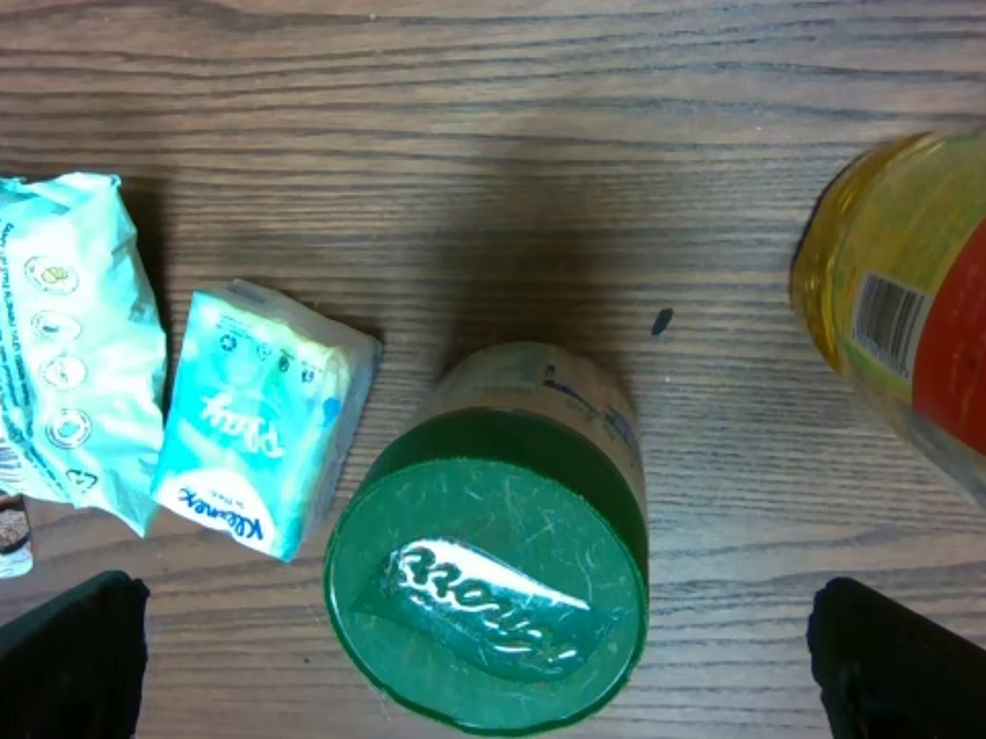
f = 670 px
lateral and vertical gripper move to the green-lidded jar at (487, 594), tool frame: Left 0.1 cm / down 2.1 cm.
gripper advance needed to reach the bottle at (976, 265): 2.7 cm.
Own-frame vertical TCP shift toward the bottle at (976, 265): Up.
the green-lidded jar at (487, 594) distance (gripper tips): 3.4 cm.
